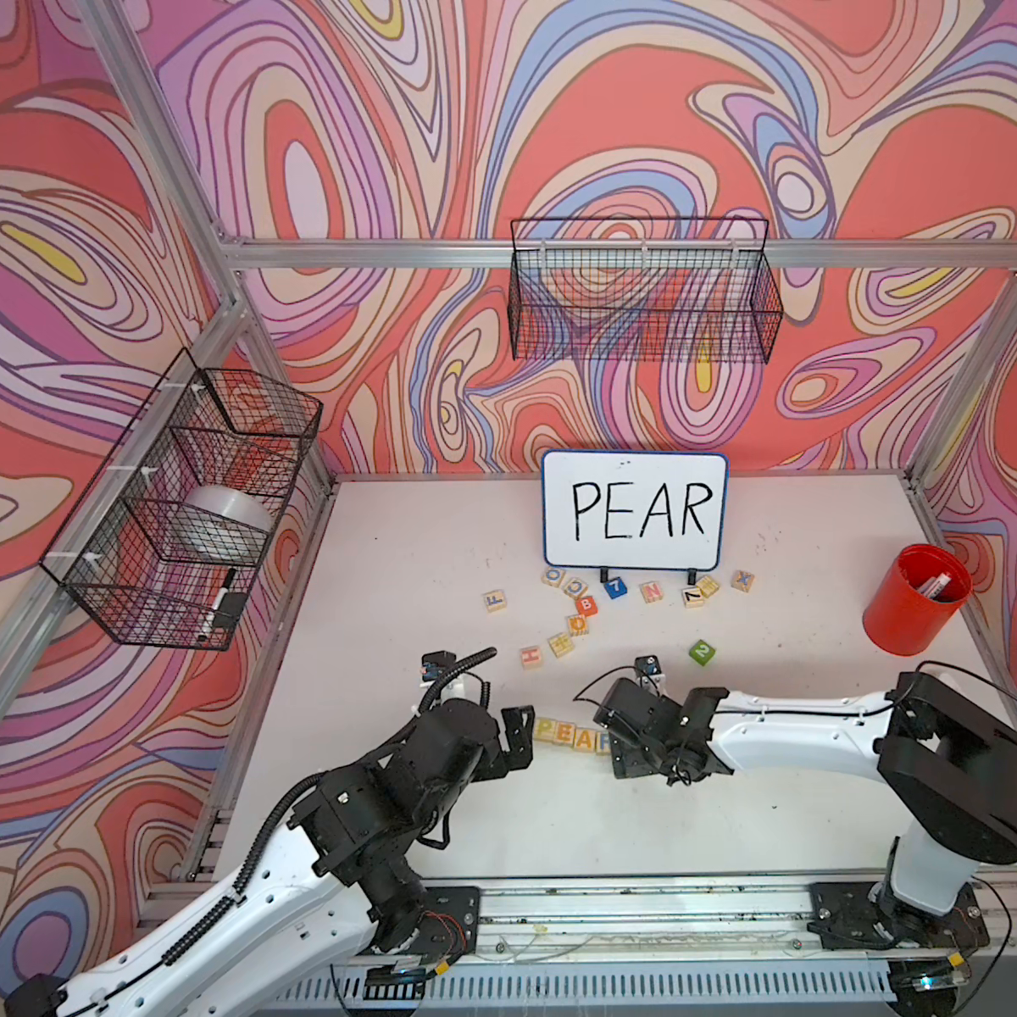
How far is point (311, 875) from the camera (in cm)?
48.4
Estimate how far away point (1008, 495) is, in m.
0.998
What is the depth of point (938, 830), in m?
0.467
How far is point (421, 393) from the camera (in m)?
1.122
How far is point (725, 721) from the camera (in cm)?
61.5
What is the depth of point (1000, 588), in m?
1.018
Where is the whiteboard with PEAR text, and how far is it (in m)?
(603, 510), 1.024 m
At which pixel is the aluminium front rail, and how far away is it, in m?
(656, 924), 0.766 m
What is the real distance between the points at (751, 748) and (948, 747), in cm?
16.1
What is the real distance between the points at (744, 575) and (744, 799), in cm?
36.5
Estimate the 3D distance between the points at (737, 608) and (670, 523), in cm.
18.8
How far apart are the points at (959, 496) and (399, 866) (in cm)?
108.7
